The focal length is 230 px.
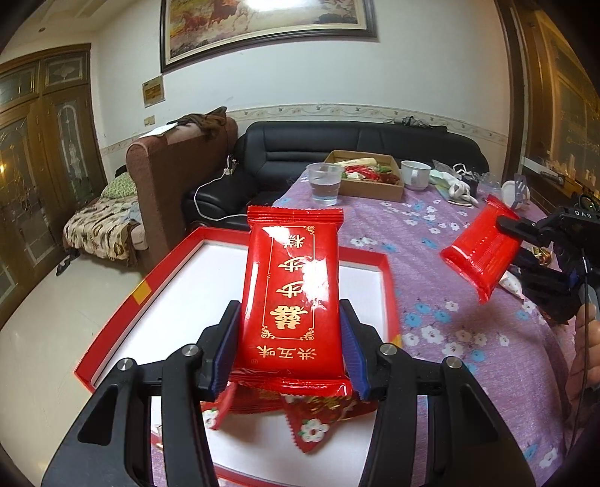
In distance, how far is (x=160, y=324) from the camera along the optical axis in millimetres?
205

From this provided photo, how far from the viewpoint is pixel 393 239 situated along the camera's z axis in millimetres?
347

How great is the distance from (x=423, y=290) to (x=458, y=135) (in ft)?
5.667

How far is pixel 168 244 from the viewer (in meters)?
1.231

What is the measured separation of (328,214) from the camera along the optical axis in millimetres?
136

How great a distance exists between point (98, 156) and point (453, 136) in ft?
12.481

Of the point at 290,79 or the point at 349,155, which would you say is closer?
the point at 349,155

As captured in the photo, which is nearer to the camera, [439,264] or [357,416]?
[357,416]

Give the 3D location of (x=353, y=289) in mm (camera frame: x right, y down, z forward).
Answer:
(75, 50, 255)

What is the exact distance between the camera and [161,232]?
1183 millimetres

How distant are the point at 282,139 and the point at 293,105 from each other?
369 millimetres

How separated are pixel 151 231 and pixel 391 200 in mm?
1265

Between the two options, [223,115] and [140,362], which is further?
[223,115]

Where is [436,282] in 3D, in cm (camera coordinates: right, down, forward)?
(19.4, 4.8, 25.7)

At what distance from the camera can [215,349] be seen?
7.7 cm

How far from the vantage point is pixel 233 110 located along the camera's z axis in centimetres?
167.0

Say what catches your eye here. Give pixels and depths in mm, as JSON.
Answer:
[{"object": "red tray", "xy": [113, 322], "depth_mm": 171}, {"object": "purple tablecloth", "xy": [450, 337], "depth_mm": 187}, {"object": "flat red packet", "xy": [294, 296], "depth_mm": 113}]

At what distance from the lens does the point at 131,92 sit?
5.474 ft
